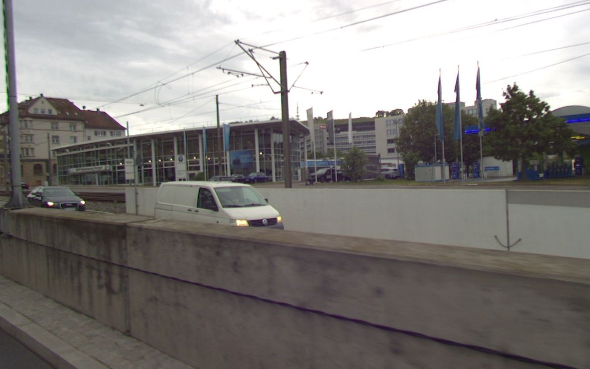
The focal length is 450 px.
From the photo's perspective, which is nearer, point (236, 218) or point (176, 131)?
point (236, 218)

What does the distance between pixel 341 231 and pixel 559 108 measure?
31282mm

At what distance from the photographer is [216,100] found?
57.5 m

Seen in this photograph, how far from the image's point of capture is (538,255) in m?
10.2

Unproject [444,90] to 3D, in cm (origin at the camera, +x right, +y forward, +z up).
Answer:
(1322, 3864, 805)

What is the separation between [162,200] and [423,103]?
185ft

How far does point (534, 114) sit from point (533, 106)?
1.73 m

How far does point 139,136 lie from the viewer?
3091 inches

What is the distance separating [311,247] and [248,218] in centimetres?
211

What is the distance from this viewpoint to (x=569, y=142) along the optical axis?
3341 cm

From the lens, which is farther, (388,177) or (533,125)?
(388,177)

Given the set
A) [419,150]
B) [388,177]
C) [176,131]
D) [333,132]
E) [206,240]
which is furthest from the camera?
[176,131]

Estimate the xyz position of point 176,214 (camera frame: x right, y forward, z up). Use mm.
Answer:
(-3557, 13913, -895)

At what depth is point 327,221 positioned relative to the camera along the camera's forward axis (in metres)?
14.7

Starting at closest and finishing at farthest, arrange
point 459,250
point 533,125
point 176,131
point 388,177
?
point 459,250
point 533,125
point 388,177
point 176,131

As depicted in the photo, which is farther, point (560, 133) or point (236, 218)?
point (560, 133)

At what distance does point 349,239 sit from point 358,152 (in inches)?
1526

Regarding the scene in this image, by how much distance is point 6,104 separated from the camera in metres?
6.77

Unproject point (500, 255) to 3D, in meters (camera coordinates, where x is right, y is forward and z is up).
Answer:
(5.08, 10.77, -1.69)

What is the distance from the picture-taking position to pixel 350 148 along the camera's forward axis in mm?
51961

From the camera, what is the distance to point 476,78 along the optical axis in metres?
36.5

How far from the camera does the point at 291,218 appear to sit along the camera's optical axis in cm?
1592

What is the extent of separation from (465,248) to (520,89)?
2834cm
